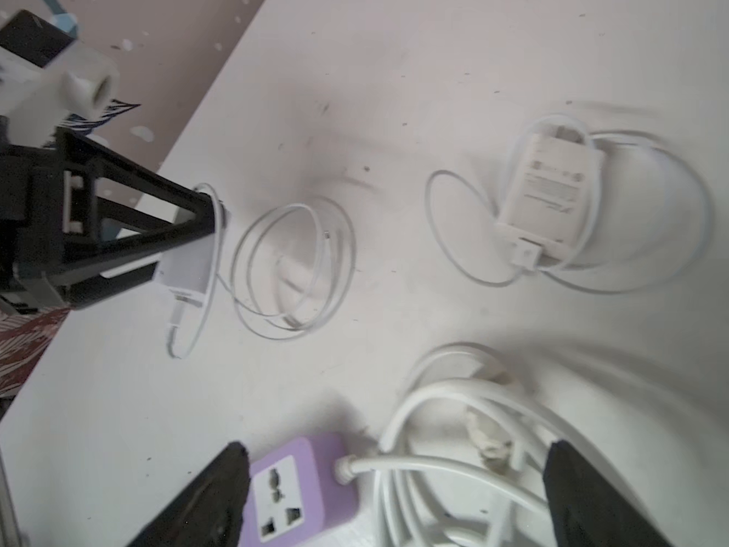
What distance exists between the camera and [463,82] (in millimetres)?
290

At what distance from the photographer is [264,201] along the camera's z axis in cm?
37.4

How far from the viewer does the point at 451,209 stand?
10.36 inches

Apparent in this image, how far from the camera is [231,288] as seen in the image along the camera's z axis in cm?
35.7

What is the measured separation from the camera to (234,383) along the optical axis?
32.2cm

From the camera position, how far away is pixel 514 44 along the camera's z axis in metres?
0.275

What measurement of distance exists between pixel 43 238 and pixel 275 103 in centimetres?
30.6

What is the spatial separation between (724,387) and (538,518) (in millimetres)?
106

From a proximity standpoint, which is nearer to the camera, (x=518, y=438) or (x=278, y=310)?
(x=518, y=438)

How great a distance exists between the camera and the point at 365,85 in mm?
350

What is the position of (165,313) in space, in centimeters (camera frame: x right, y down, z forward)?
(-20.0, 3.6, 40.1)

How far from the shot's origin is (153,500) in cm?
33.0

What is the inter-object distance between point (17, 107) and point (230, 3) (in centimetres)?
46.1

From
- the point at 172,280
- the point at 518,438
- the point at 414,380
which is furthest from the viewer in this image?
the point at 414,380

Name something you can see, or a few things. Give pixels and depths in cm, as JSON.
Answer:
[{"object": "purple power strip", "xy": [295, 500], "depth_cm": 22.5}]

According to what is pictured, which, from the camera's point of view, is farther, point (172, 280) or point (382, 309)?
point (382, 309)

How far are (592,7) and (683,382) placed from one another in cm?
24.9

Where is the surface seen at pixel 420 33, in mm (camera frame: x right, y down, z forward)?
(54, -214, 334)
